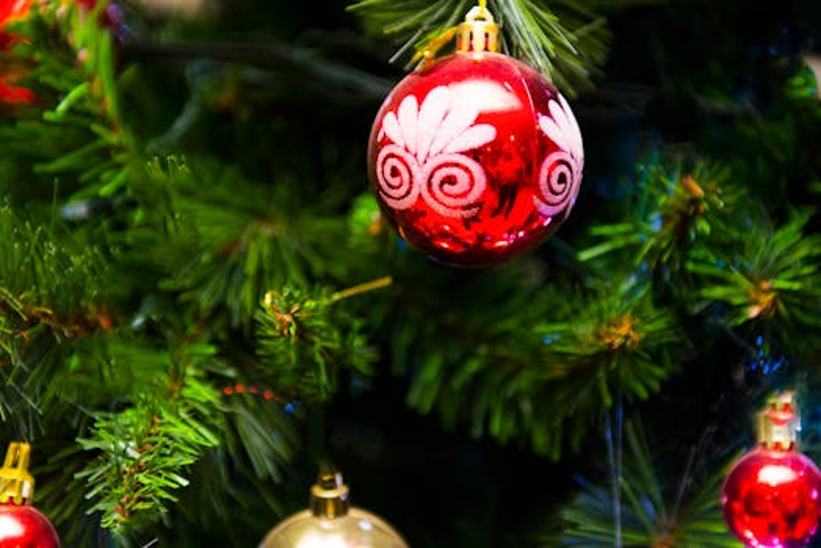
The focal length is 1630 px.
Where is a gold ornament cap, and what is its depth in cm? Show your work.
Pixel: (779, 423)
Endpoints: (774, 448), (784, 392)
Apparent span = sqrt((784 - 774)**2 + (448 - 392)**2) = 57 px
Actual span ~ 1.8 cm
Distance from the camera = focal length * actual span / apparent span = 1630 * 1.8 / 57 = 51.5 cm
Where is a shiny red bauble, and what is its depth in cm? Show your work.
Pixel: (475, 158)
Endpoints: (368, 174), (580, 143)
Apparent span = sqrt((580 - 368)**2 + (174 - 143)**2) = 214 px
Actual span ~ 5.8 cm
Distance from the camera = focal length * actual span / apparent span = 1630 * 5.8 / 214 = 44.2 cm
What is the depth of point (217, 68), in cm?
59.6
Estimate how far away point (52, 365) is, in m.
0.484
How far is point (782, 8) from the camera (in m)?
0.571
